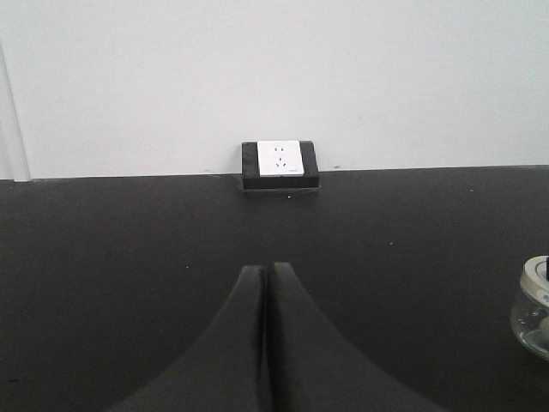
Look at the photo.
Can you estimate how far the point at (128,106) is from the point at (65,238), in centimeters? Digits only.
29.4
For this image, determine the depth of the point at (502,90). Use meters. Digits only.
0.865
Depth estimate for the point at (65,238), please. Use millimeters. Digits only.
640
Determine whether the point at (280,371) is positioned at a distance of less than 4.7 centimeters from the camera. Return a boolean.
false
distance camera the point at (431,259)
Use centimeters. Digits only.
58.5
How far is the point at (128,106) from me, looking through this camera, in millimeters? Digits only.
816
